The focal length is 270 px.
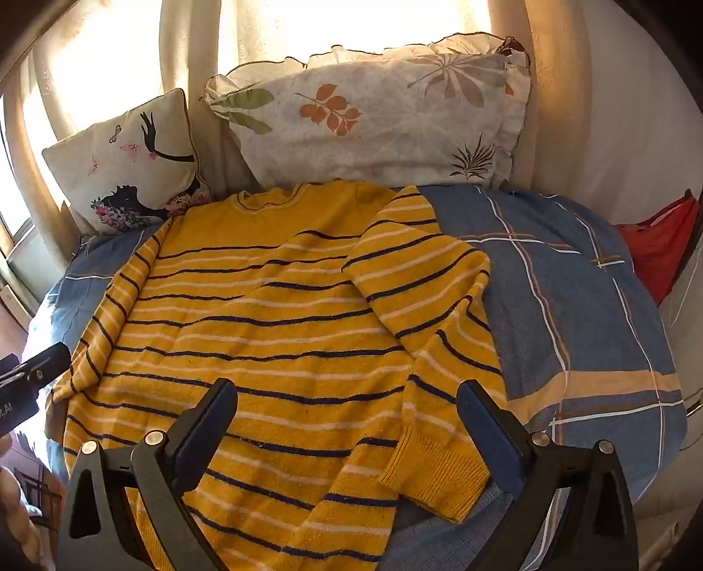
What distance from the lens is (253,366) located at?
0.700 ft

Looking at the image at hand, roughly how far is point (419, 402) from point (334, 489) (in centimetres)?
8.0

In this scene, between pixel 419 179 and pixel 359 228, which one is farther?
pixel 419 179

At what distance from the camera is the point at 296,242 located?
0.304 m

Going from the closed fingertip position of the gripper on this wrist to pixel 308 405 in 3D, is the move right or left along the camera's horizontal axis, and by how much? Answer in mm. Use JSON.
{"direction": "left", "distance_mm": 30}

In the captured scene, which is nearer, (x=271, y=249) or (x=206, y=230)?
(x=271, y=249)

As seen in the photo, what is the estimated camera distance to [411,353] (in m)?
0.209

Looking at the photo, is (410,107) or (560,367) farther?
(410,107)

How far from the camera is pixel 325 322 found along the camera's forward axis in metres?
0.243

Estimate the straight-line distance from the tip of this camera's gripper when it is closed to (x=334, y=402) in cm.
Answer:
7.2

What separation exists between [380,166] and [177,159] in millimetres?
326

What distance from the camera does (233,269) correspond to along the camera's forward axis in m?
0.303

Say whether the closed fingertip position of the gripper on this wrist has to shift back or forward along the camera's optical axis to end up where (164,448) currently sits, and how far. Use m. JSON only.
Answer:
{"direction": "back", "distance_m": 0.070}

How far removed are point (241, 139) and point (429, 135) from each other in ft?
0.931

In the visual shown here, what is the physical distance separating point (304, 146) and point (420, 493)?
0.427m

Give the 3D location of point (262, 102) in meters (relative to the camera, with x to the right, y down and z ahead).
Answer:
(-0.117, -0.278, 0.288)

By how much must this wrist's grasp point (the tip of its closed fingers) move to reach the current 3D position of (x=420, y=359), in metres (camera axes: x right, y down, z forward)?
(0.050, 0.004, 0.053)

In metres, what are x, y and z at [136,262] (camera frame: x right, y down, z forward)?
(-0.321, -0.060, 0.318)

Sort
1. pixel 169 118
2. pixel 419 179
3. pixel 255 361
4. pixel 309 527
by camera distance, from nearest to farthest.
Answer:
pixel 309 527, pixel 255 361, pixel 169 118, pixel 419 179

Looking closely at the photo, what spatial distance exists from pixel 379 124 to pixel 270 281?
10.10 inches

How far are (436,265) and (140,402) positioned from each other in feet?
1.071

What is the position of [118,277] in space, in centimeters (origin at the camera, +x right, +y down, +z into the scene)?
(-35.1, -3.8, 30.3)

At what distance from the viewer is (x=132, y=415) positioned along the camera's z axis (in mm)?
185

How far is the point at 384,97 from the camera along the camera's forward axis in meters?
0.280

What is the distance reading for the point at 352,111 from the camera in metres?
0.299

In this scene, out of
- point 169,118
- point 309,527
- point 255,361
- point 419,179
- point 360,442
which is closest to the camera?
point 309,527

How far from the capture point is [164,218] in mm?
425
